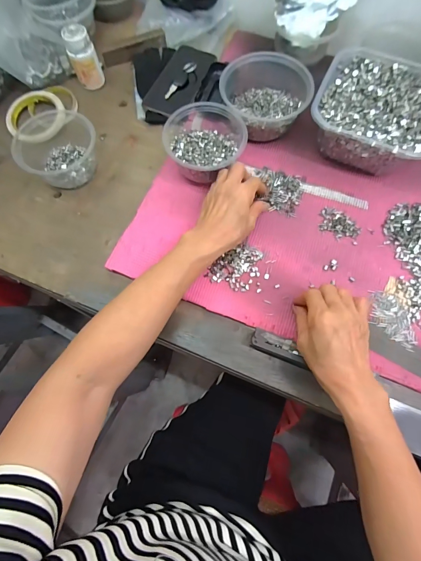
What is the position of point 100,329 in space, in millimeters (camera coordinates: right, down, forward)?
(-113, 50, 307)

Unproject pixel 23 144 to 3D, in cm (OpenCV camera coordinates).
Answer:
(-27.2, -19.8, 43.7)

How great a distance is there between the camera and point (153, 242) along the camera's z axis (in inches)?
16.44

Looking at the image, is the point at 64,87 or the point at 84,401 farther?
the point at 64,87

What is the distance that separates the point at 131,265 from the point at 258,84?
36.5 cm

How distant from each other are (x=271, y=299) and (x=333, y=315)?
0.098 m

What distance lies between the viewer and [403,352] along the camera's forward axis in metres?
0.367

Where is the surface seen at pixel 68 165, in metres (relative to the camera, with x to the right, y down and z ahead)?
(-0.215, -0.174, 0.454)

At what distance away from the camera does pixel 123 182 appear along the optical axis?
46.8 cm

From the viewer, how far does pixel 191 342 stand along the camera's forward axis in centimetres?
38.4

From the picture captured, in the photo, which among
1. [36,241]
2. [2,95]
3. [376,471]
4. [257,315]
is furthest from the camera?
[2,95]

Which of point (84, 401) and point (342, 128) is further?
point (342, 128)

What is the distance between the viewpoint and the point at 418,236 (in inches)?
16.03

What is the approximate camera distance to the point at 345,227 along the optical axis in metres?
0.421

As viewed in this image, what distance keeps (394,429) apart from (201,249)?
0.266 m

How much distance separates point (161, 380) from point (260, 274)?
0.744m

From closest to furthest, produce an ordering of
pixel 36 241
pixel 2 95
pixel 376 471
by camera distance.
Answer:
pixel 376 471 < pixel 36 241 < pixel 2 95

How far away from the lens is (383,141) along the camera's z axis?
1.286 ft

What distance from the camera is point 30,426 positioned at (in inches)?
9.77

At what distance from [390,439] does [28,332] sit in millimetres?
948

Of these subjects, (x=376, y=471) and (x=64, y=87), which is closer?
(x=376, y=471)

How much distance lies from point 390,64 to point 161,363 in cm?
93.7

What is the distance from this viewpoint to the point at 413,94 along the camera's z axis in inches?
16.81
